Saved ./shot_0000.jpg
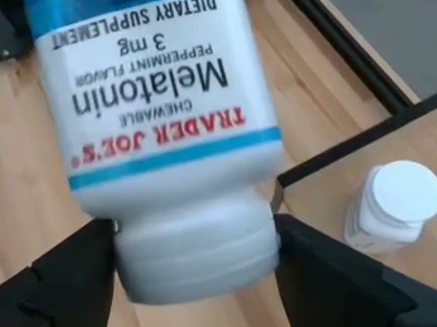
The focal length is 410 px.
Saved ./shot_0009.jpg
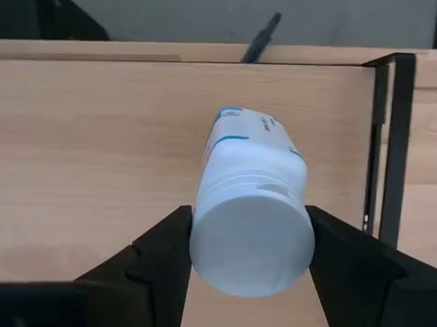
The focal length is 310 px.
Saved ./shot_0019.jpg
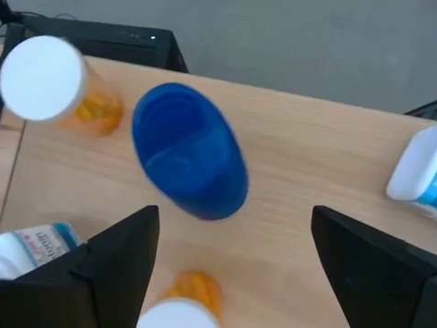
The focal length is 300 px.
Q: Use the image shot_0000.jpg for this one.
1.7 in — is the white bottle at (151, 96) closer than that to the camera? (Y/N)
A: N
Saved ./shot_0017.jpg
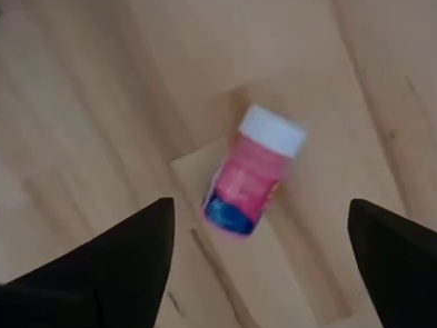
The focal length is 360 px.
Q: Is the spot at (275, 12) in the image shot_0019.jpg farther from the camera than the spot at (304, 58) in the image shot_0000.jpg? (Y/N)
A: Y
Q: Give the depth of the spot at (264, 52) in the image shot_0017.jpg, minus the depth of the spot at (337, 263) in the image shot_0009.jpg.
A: 5.7 in
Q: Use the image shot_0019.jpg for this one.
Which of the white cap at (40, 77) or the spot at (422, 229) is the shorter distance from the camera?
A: the white cap at (40, 77)
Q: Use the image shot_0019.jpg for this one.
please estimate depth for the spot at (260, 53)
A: approximately 48.5 in
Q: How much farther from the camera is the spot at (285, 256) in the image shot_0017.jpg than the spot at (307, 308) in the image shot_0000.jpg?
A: 7.0 in
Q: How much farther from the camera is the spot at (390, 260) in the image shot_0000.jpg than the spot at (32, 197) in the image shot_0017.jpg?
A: 3.2 in
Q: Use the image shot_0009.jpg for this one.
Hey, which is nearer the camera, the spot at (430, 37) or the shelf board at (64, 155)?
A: the shelf board at (64, 155)
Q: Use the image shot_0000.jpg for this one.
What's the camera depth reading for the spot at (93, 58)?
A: approximately 3.2 in
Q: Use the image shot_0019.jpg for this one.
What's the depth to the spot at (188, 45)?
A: approximately 49.4 in
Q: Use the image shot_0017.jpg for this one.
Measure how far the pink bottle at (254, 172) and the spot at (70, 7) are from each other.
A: approximately 5.7 in
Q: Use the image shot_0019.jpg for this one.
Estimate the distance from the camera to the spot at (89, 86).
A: approximately 6.3 in
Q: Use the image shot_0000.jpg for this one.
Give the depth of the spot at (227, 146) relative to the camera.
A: approximately 3.4 in
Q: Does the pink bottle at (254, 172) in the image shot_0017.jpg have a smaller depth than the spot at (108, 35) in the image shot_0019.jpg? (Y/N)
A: Y
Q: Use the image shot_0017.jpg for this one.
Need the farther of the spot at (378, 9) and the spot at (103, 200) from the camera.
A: the spot at (103, 200)
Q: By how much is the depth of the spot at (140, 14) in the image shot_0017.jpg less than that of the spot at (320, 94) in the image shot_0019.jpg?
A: 38.7 in
